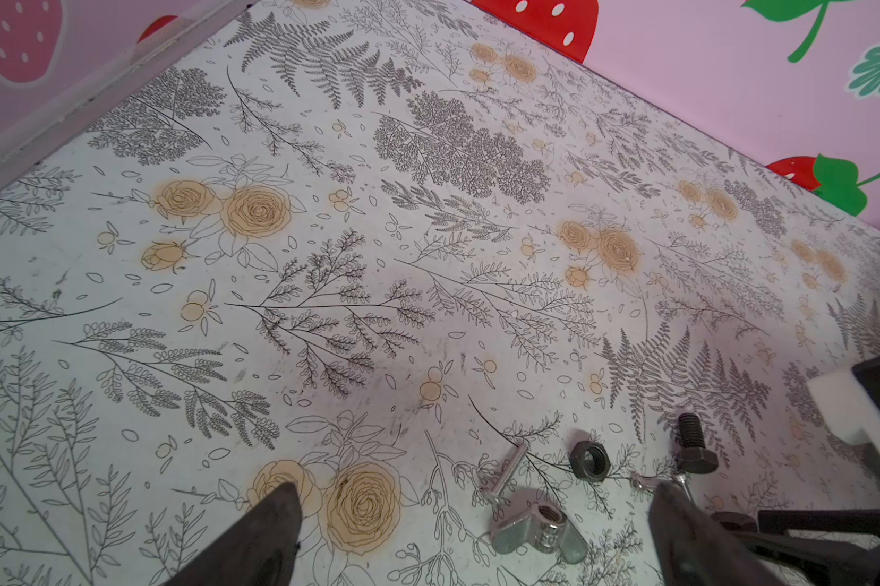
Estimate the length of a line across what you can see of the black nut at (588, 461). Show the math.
Actual size ≈ 2.5 cm
Edges: (570, 461), (609, 461)
Size in pixels = 609 − 570 = 39 px
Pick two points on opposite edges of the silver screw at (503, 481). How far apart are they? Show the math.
Actual size ≈ 3.5 cm
Edges: (488, 501), (527, 452)
Size in pixels = √((527 − 488)² + (501 − 452)²) = 63 px
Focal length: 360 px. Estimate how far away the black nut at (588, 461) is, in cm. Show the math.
Distance from the camera = focal length × actual size / size in pixels = 360 × 2.5 / 39 = 23.1 cm
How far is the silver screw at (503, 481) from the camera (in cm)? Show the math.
Distance from the camera = focal length × actual size / size in pixels = 360 × 3.5 / 63 = 20.0 cm
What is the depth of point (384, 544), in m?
0.180
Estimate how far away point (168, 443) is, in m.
0.174
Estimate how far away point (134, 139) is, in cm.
23.4
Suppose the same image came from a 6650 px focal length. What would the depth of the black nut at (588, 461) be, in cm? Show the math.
Distance from the camera = focal length × actual size / size in pixels = 6650 × 2.5 / 39 = 426.3 cm
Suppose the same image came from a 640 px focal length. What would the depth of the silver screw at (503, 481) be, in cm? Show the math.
Distance from the camera = focal length × actual size / size in pixels = 640 × 3.5 / 63 = 35.6 cm
